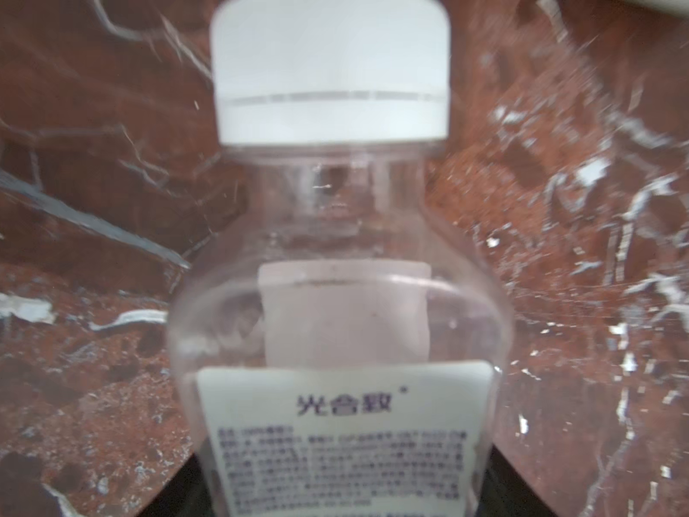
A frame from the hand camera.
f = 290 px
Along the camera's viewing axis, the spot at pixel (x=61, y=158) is 151 millimetres out.
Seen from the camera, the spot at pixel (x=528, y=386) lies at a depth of 187 millimetres.
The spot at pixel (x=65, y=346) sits 157 millimetres from the camera.
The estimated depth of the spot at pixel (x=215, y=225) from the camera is 161 millimetres.
